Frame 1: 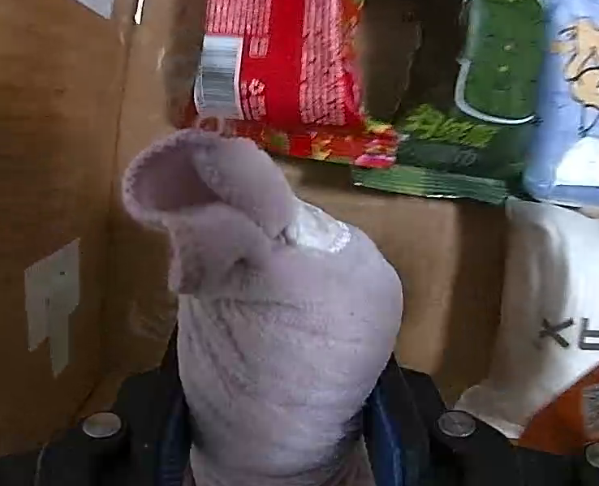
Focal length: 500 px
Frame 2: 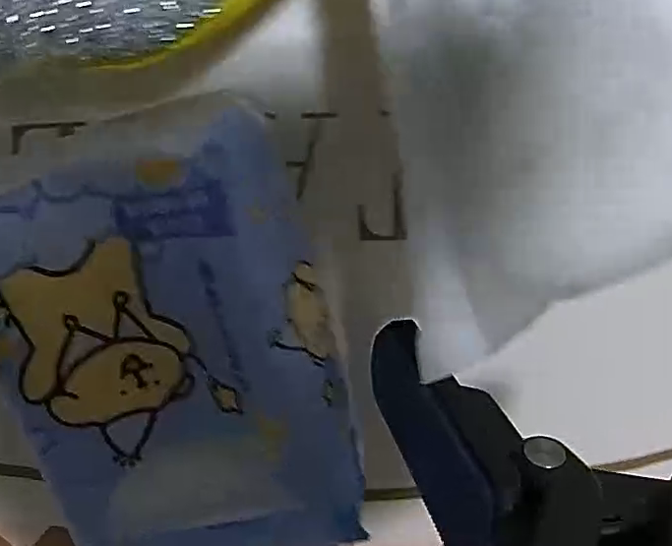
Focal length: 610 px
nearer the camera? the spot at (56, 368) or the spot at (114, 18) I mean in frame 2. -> Should be the spot at (114, 18).
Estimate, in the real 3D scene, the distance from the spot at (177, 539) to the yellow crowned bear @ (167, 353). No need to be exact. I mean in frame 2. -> roughly 4 centimetres
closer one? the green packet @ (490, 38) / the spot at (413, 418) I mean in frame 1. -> The spot at (413, 418) is closer.
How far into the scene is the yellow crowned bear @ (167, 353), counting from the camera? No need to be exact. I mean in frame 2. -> About 9 centimetres.
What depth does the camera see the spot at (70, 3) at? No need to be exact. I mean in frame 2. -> Approximately 7 centimetres.
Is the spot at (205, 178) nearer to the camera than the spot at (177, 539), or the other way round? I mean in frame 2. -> The spot at (205, 178) is closest.
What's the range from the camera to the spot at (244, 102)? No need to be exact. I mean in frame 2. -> 10 centimetres, roughly.
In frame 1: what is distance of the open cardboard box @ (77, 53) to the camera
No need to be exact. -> It's about 14 centimetres away.
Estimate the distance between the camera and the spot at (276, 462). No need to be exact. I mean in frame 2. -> About 10 centimetres from the camera.
